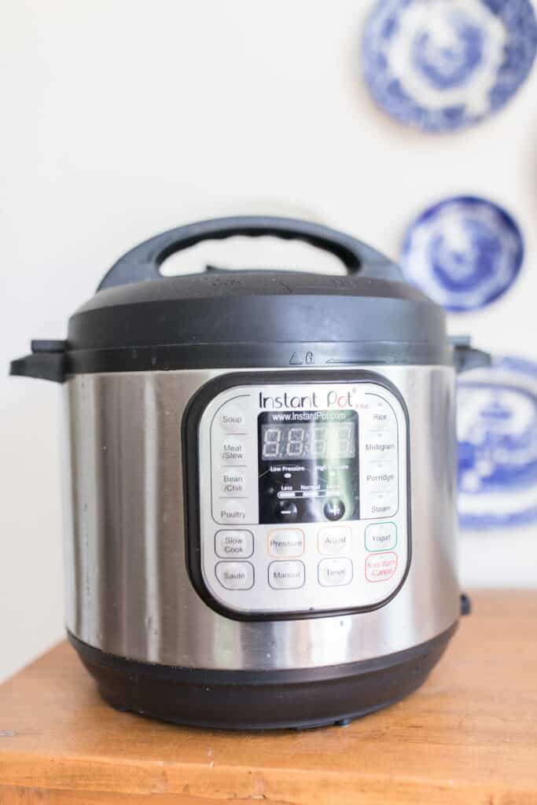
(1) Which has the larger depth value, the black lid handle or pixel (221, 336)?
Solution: the black lid handle
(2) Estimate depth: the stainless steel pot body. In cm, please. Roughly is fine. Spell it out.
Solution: seventy-one centimetres
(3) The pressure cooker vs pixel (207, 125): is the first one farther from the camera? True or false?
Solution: false
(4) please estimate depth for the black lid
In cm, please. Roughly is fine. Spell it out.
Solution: sixty-nine centimetres
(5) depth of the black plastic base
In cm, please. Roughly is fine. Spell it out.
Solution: seventy centimetres
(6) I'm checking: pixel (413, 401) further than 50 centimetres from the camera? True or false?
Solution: true
